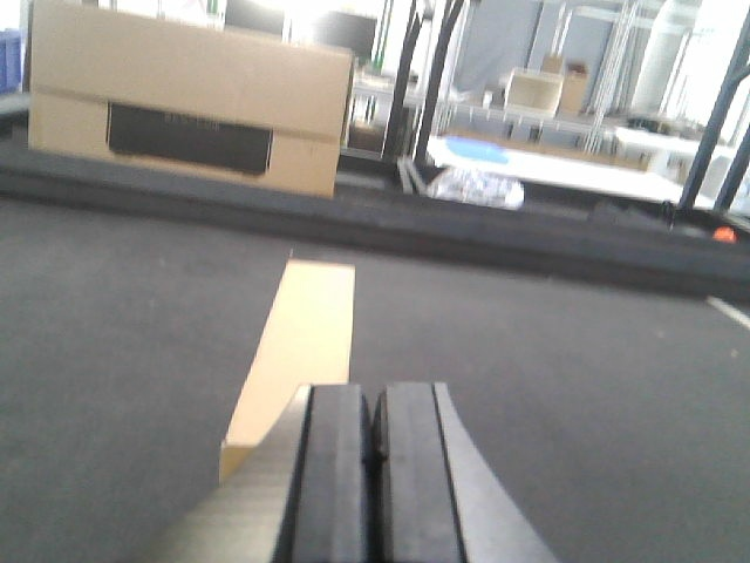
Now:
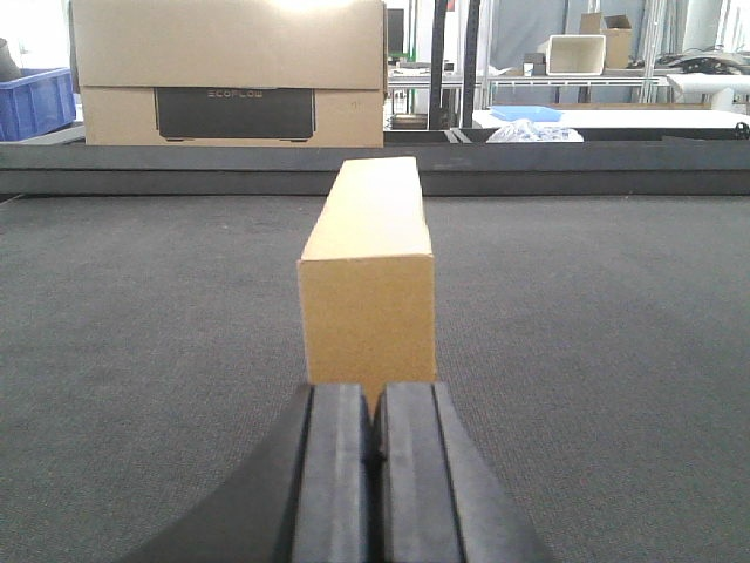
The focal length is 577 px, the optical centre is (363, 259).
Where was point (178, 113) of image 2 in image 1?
[130, 130]
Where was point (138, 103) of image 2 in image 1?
[90, 114]
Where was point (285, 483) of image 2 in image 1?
on the gripper
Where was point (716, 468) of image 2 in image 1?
out of view
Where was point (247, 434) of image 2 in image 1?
[153, 537]
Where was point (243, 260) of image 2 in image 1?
[175, 310]
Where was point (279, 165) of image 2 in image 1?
[227, 199]
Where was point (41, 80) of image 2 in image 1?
out of view
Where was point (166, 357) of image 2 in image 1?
[83, 429]
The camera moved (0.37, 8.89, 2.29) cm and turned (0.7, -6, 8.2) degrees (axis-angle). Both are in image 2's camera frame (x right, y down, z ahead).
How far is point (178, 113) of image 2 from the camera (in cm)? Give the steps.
In image 1: (130, 130)
Lens distortion: small
With the camera's turn undone = (130, 130) rotated by (-0.7, 6, -8.2) degrees = (183, 171)
Parallax in y = 171 − 113 = 58 px
Pixels from centre = 171 − 259 = -88 px
Depth = (focal length × move down − pixels from centre × move ahead) / parallax = (577 × 8.89 − (-88) × 2.29) / 58 = (5129.53 − (-201.52)) / 58 = 5331.05 / 58 = 91.9 cm
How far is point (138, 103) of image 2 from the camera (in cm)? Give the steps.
In image 1: (90, 114)
Lens distortion: small
With the camera's turn undone = (90, 114) rotated by (-0.7, 6, -8.2) degrees = (145, 162)
Parallax in y = 162 − 103 = 59 px
Pixels from centre = 162 − 259 = -97 px
Depth = (focal length × move down − pixels from centre × move ahead) / parallax = (577 × 8.89 − (-97) × 2.29) / 59 = (5129.53 − (-222.13)) / 59 = 5351.66 / 59 = 90.7 cm
